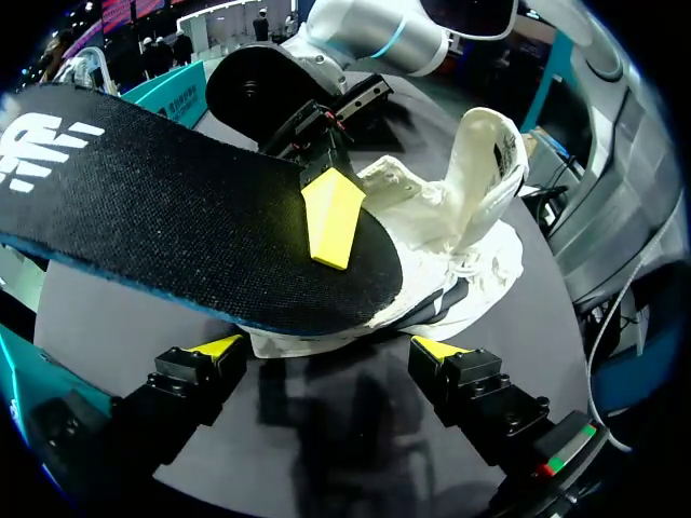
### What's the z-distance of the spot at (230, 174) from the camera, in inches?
Somewhere near 2.8 inches.

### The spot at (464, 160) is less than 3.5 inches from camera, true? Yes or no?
No.

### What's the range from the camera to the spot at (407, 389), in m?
0.163 metres or so.

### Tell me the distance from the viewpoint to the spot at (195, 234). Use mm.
Somewhere near 56 millimetres.

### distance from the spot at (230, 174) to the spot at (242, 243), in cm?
That's roughly 2.7 centimetres.

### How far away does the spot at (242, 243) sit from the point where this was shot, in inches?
Estimated at 2.7 inches.

